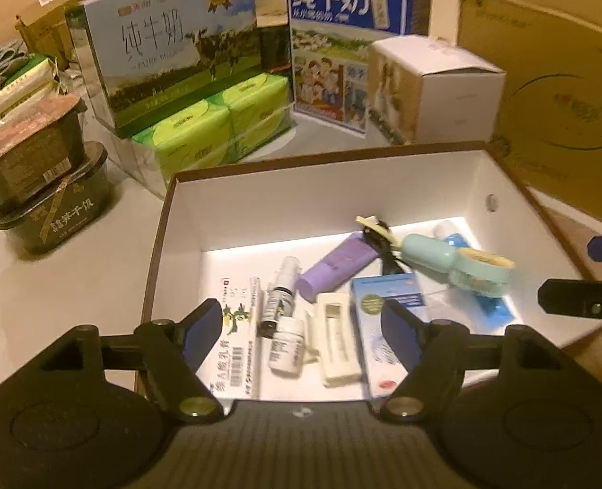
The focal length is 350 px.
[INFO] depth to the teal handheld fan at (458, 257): 32.1 centimeters
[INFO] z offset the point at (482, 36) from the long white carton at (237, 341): 7.5 centimeters
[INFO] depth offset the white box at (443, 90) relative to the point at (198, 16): -6.9 centimeters
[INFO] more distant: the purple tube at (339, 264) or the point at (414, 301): the purple tube at (339, 264)
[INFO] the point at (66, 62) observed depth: 94.8 centimeters
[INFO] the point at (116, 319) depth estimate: 35.0 centimeters
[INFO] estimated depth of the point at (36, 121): 35.4 centimeters
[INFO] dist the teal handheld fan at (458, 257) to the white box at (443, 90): 18.5 centimeters
